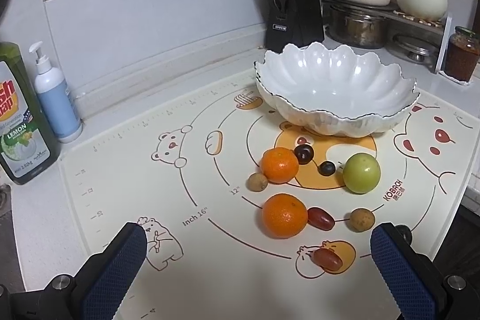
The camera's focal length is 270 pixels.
- In the image, should the black knife block at 300,26 move up or down to reach the green apple?
- down
- At a 80 mm opening, is the larger orange mandarin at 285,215 too wide for the gripper fingers? Reply YES or NO.
- NO
- If the green apple stays put, does the black knife block at 300,26 need a nudge closer to the camera or farther from the camera to meet it?
- closer
- the spot where the larger orange mandarin at 285,215 is: what camera-relative move (left/right, up/down, forward/back) gets the black knife block at 300,26 there?
- left: 79 mm, then down: 369 mm, then back: 377 mm
- Which way must the green apple move to reach the larger orange mandarin, left or right?
- left
